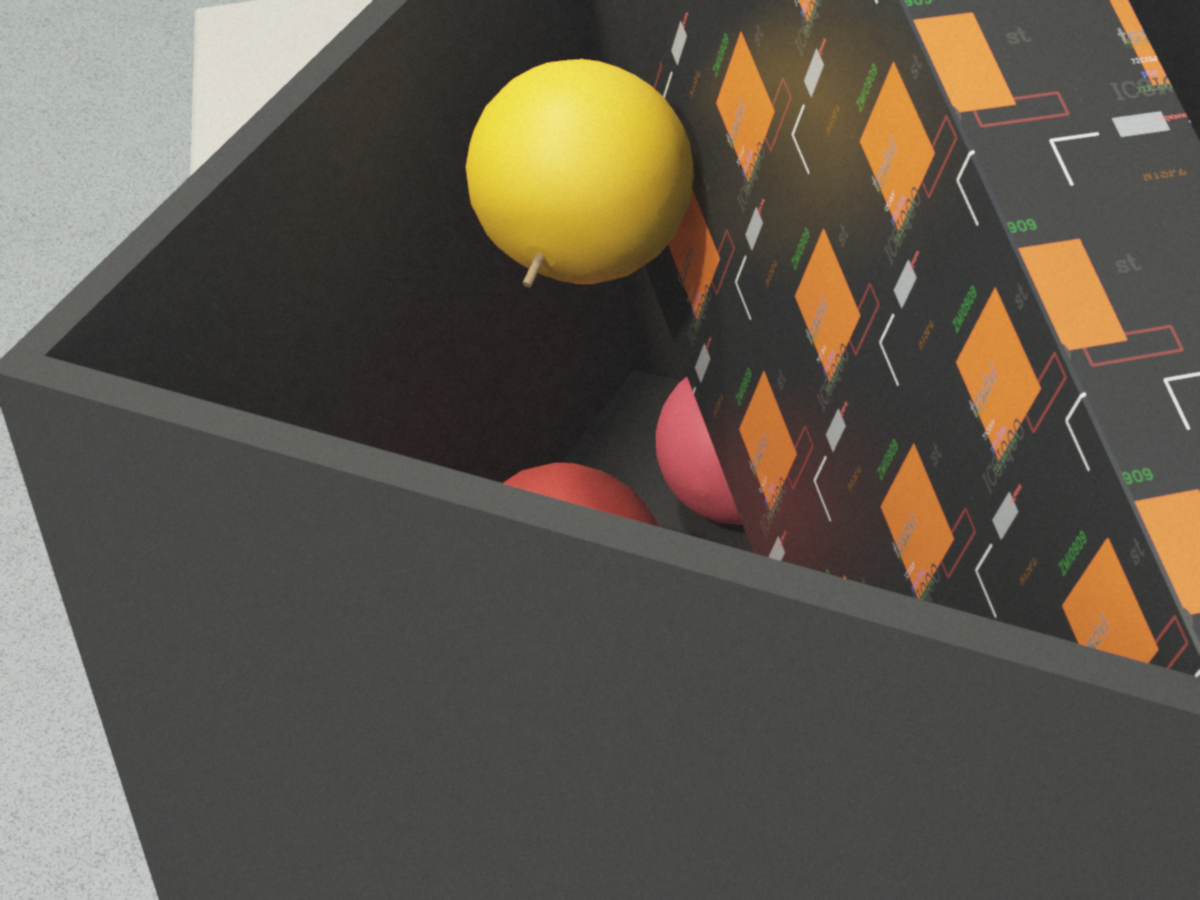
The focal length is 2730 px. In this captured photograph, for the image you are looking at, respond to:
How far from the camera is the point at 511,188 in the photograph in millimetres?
766

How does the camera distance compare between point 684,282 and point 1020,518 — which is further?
point 684,282

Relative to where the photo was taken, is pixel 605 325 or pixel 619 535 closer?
pixel 619 535

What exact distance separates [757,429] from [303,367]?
13.6 cm

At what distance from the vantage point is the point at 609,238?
0.768m

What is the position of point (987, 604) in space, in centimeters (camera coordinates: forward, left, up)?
(65.7, -9.3, -3.7)

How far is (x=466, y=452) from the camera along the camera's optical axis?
910 mm

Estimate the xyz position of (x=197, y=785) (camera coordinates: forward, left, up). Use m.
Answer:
(0.771, 0.114, -0.095)

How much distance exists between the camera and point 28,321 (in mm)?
2488

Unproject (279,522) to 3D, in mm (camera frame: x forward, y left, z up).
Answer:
(672, 79, -18)

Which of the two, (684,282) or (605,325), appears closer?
(684,282)

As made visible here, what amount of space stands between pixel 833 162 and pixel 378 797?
0.679 ft

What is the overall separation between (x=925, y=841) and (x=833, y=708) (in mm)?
41

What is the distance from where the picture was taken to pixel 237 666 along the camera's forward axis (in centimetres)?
72.2

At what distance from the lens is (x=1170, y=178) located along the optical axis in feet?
2.077

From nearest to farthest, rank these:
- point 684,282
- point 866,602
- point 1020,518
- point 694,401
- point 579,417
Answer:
point 866,602, point 1020,518, point 684,282, point 694,401, point 579,417

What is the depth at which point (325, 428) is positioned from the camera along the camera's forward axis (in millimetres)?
826

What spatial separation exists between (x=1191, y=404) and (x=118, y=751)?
337 mm

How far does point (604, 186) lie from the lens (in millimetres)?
760

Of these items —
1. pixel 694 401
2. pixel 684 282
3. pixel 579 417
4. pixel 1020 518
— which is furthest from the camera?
pixel 579 417

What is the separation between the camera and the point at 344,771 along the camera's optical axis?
729 mm

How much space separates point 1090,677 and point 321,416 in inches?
12.55

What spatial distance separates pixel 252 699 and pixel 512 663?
0.099 m
